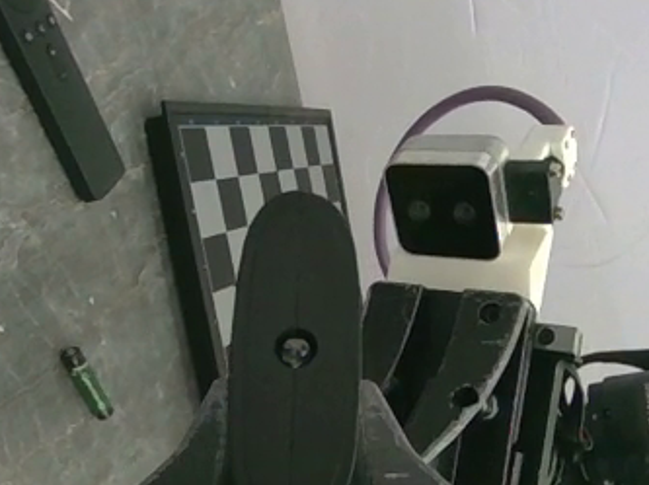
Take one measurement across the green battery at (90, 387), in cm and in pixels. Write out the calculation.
True span ~ 4.2 cm
Endpoints: (68, 349), (107, 417)
Apparent span = sqrt((107 - 68)**2 + (417 - 349)**2) = 78 px
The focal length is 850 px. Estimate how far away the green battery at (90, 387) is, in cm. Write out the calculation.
Distance = focal length * true span / apparent span = 850 * 4.2 / 78 = 45.8 cm
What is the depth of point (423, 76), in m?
0.79
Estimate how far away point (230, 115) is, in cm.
59.5
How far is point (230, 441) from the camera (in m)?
0.09
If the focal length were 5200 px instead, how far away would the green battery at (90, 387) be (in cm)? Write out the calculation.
Distance = focal length * true span / apparent span = 5200 * 4.2 / 78 = 280.0 cm
